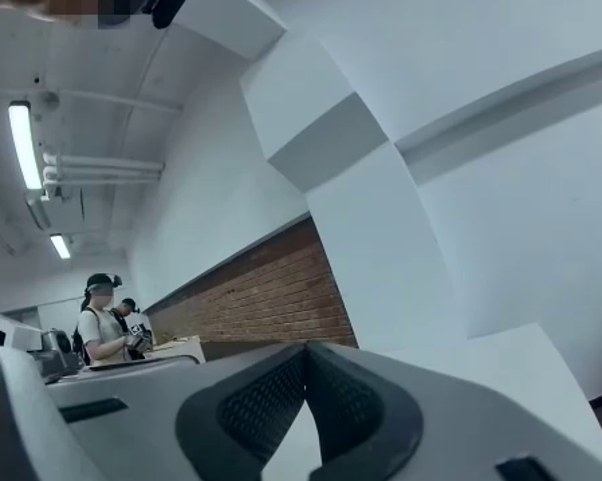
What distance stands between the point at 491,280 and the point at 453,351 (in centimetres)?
33.0

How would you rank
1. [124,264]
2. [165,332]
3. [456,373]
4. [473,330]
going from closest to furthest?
[456,373] → [473,330] → [165,332] → [124,264]

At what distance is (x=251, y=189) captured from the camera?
3.665 feet

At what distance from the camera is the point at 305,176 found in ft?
2.547

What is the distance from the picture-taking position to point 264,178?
41.29 inches

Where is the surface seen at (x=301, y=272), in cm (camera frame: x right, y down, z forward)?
(0.0, 18.3, 113.2)

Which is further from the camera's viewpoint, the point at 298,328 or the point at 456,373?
the point at 298,328

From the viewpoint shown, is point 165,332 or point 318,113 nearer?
point 318,113

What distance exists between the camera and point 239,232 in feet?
3.980

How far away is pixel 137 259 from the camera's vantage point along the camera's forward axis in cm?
315.0

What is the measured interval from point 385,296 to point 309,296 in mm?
521

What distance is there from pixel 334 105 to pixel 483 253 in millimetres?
749

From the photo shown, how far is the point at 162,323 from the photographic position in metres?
3.060

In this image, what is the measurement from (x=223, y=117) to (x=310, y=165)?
97.2 cm

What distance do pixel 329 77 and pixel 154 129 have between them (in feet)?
7.114

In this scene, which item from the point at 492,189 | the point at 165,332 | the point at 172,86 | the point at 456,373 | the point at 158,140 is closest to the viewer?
the point at 456,373

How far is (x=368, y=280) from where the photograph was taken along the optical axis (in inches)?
27.89

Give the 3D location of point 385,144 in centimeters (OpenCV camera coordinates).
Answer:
(28.9, -33.4, 62.5)

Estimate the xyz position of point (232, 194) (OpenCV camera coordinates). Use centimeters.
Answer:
(-43.1, -28.7, 122.7)

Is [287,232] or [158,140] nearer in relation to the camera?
[287,232]

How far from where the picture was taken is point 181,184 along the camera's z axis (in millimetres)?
1687

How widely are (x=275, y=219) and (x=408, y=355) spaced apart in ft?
2.734

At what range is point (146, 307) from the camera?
3.138 meters
